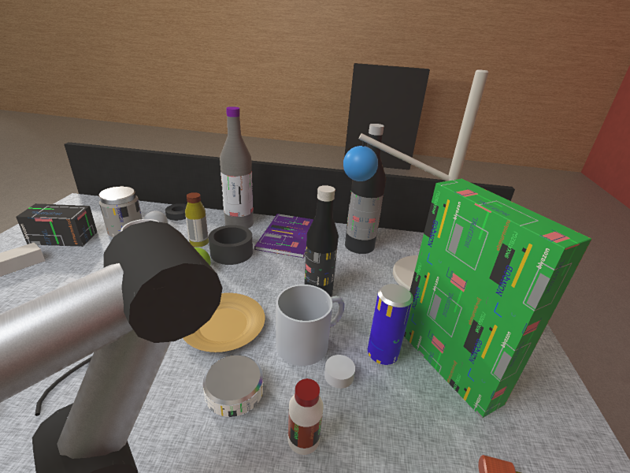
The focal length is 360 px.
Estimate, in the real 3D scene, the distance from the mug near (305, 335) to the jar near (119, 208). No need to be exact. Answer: About 566 mm, straight-line.
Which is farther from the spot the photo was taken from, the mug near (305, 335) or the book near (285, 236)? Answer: The book is the more distant one.
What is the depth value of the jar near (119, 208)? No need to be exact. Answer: Depth: 836 mm.
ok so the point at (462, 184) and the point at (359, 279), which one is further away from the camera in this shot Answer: the point at (359, 279)
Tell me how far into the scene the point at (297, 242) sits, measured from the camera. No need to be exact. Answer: Around 893 mm.
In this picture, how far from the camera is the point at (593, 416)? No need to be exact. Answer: It's 538 mm away.
